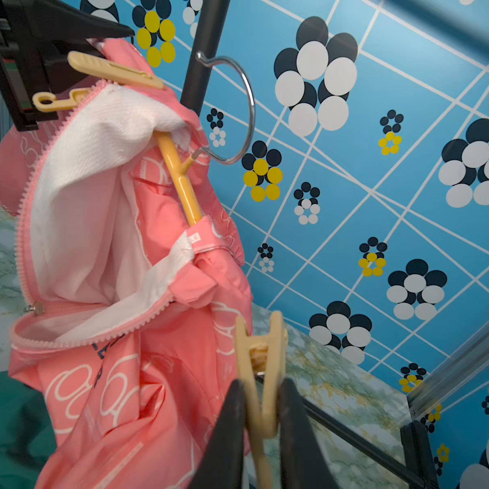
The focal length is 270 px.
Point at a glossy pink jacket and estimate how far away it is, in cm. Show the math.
Pixel: (150, 380)
Endpoints: (23, 297), (242, 270)
Span in the image = √((242 - 23)² + (297 - 270)²) = 221 px
True span ≈ 15.6 cm
Distance from the camera = focal length × true span / span in the image = 270 × 15.6 / 221 = 19.1 cm
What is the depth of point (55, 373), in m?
0.196
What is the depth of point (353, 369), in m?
0.656
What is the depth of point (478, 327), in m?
0.577
